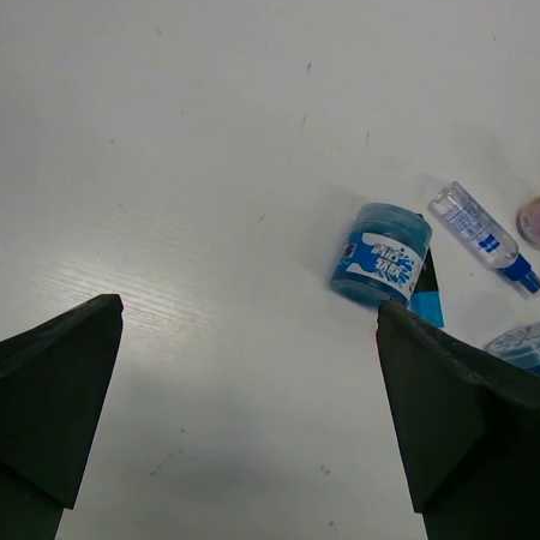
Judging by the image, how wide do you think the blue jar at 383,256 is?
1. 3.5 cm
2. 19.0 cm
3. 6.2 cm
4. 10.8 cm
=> 3
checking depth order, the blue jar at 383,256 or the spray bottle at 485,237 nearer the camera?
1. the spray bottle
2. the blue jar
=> 2
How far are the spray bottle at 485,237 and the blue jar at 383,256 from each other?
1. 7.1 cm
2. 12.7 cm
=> 2
